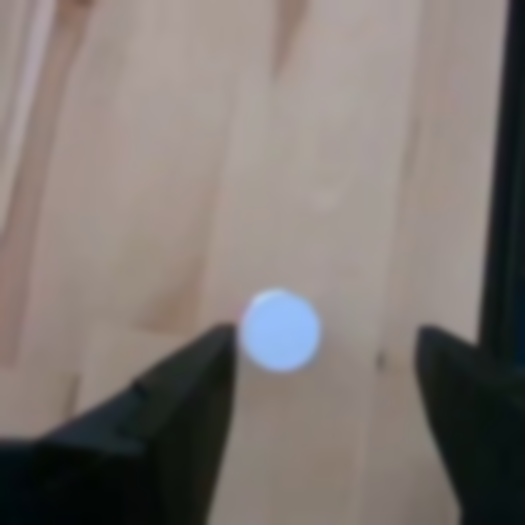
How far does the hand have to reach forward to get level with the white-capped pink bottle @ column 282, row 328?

4.3 cm or so.

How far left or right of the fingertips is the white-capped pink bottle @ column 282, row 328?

Probably 1.3 cm left.

